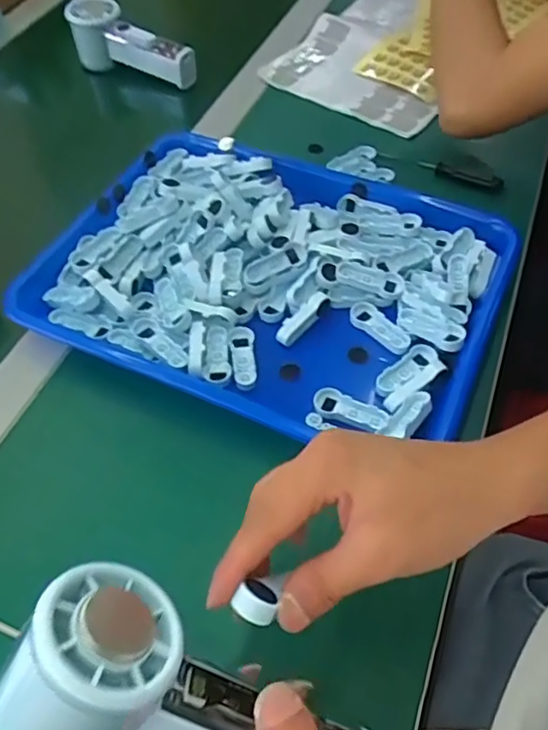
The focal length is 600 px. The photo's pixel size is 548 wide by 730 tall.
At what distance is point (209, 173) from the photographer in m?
0.495

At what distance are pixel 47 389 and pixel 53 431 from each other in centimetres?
2.9

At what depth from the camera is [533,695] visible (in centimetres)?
35.2

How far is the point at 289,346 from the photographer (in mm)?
429

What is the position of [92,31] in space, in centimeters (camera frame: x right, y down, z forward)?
(-18.7, -34.3, 61.0)

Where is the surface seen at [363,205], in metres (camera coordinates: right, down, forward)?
(0.073, -0.131, 0.486)

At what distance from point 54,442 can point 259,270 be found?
0.186m

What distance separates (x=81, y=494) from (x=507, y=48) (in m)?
0.493

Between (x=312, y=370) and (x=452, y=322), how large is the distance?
103 mm

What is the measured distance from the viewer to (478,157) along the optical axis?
0.560 metres

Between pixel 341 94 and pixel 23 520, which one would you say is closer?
pixel 23 520

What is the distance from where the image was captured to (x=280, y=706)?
0.230 metres

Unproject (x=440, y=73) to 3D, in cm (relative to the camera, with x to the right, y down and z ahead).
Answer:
(17.4, -30.4, 61.6)

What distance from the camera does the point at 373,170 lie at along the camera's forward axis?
530 mm

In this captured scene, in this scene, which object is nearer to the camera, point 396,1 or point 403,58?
point 403,58

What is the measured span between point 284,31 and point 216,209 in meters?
0.400

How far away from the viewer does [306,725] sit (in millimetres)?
228

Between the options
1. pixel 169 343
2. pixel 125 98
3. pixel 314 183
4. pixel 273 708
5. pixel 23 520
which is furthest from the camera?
pixel 125 98

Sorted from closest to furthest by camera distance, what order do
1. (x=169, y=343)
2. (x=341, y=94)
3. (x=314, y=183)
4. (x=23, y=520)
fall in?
(x=23, y=520) → (x=169, y=343) → (x=314, y=183) → (x=341, y=94)

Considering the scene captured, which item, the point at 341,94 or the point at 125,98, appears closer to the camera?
the point at 341,94

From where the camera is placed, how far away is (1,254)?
114.5 cm

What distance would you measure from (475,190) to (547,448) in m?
0.322

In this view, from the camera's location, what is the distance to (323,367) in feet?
1.359
